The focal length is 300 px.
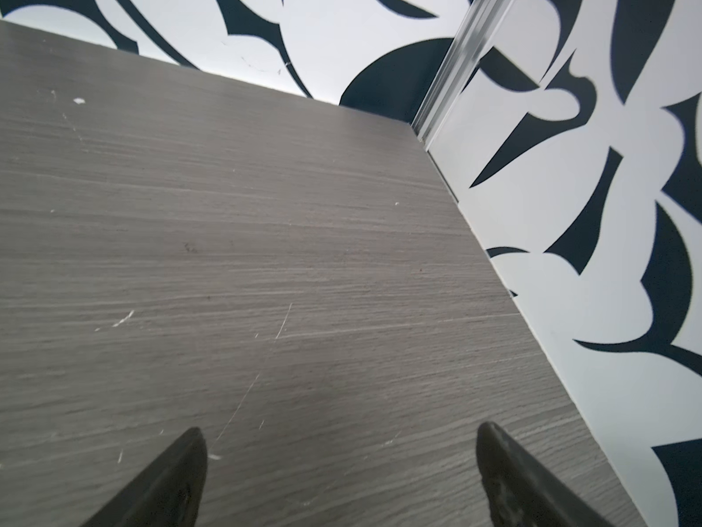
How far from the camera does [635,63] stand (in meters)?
0.282

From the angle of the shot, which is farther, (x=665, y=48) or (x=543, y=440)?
(x=665, y=48)

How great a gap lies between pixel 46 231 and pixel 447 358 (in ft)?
0.950

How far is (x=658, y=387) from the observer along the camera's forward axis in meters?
0.262

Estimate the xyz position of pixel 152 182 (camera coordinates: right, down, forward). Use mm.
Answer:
(-159, -61, 236)

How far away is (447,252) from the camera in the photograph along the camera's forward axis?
320 millimetres

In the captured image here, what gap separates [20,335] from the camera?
14.9 cm

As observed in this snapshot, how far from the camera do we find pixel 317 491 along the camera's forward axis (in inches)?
6.16

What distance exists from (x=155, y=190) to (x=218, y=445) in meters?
0.183

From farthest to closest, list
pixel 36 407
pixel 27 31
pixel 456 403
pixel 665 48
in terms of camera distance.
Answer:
pixel 27 31 > pixel 665 48 > pixel 456 403 > pixel 36 407

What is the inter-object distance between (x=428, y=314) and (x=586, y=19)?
340 mm

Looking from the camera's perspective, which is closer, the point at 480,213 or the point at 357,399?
the point at 357,399

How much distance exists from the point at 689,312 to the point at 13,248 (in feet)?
1.583

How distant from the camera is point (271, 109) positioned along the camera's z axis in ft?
1.206

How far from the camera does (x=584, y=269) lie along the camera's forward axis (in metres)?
0.314

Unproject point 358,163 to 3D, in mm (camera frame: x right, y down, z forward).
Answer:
(8, -113, 362)

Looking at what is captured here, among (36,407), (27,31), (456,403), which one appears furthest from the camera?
(27,31)

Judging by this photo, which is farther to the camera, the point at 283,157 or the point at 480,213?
the point at 480,213

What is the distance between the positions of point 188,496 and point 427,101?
550 mm

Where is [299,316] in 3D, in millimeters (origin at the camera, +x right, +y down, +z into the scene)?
(-37, 36, 213)

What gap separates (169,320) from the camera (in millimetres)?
179

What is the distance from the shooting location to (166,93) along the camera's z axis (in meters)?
0.312

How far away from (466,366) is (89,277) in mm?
269
